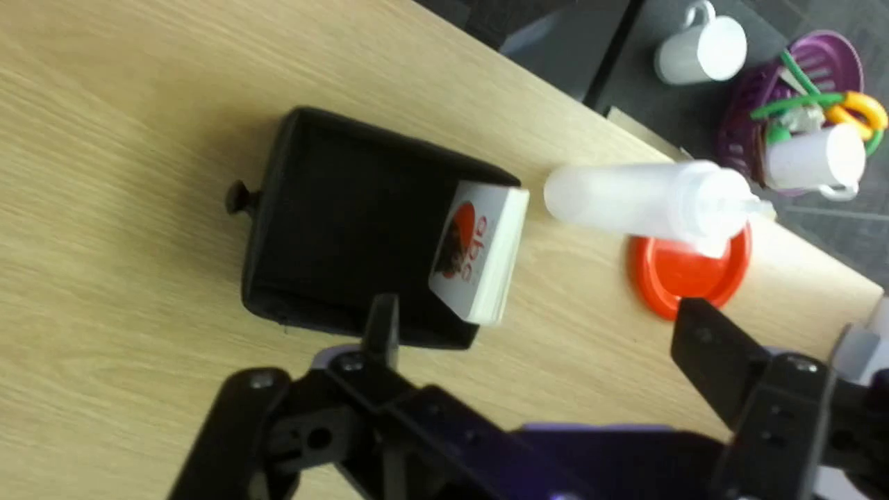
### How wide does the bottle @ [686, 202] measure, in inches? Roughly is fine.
2in

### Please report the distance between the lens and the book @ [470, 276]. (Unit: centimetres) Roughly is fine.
34cm

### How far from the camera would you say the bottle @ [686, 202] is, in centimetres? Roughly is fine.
30cm

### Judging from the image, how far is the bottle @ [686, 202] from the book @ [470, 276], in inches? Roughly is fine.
6in

